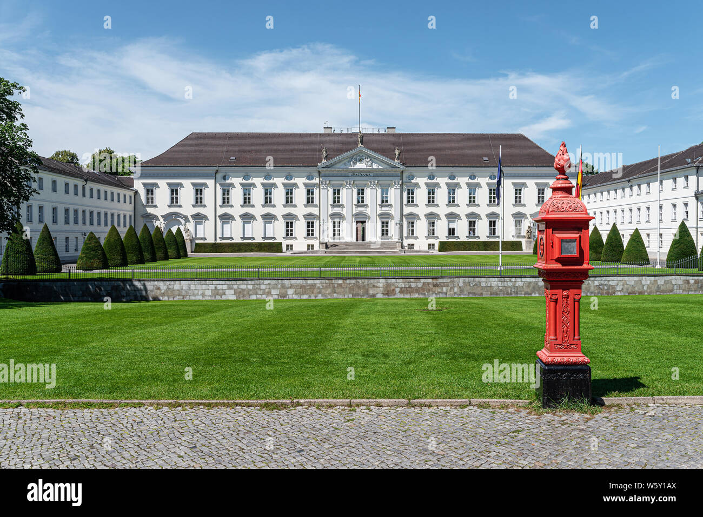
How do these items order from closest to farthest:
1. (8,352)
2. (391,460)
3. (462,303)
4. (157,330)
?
(391,460) < (8,352) < (157,330) < (462,303)

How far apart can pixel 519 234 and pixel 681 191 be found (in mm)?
20531

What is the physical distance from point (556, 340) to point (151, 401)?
633 cm

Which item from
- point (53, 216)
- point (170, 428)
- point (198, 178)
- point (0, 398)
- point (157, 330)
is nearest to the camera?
point (170, 428)

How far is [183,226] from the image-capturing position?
221 ft

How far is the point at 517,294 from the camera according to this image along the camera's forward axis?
26703 mm

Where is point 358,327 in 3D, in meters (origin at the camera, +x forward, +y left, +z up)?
(15.28, -0.22, -2.06)

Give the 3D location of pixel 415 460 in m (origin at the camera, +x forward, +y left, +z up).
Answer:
(5.80, -0.72, -2.28)

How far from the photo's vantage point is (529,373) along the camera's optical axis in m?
9.60

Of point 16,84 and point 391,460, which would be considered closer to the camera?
point 391,460

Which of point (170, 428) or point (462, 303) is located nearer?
point (170, 428)

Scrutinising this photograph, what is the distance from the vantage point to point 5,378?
9.61 metres

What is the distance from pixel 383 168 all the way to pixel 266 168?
15234 mm

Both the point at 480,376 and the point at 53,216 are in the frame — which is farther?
the point at 53,216

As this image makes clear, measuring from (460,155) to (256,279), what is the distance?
49.6 metres

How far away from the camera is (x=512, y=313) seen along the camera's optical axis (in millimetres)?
18234

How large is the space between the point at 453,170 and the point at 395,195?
8489 mm

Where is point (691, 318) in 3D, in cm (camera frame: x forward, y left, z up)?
(1591, -1052, -186)

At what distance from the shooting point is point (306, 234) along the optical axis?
6825cm

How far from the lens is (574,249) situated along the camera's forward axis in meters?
7.63

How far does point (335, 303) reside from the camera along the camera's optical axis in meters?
22.6

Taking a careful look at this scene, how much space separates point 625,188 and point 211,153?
54052 millimetres

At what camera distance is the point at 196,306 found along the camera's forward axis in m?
22.3
